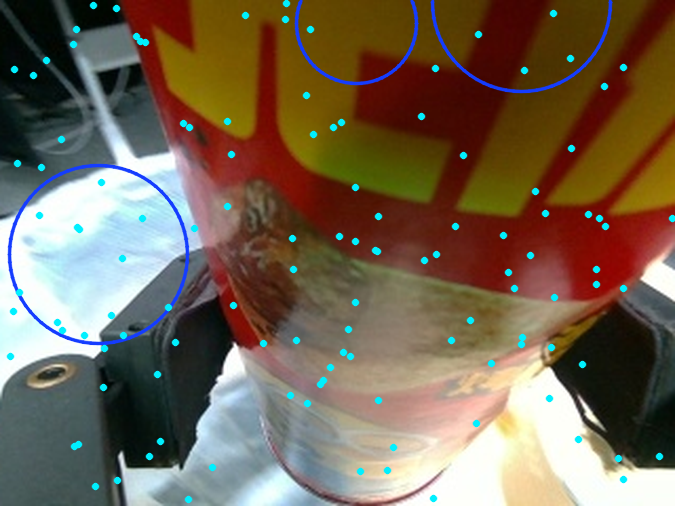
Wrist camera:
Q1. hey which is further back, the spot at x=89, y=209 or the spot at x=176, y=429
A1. The spot at x=89, y=209

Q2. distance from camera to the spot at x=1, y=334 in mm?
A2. 245 millimetres

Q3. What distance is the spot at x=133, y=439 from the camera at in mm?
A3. 73 millimetres

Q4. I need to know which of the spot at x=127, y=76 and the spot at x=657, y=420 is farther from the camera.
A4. The spot at x=127, y=76

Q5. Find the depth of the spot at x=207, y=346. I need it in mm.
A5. 85 millimetres

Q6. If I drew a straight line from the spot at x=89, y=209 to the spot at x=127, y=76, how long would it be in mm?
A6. 2232 millimetres

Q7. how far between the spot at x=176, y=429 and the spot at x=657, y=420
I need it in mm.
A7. 78 millimetres

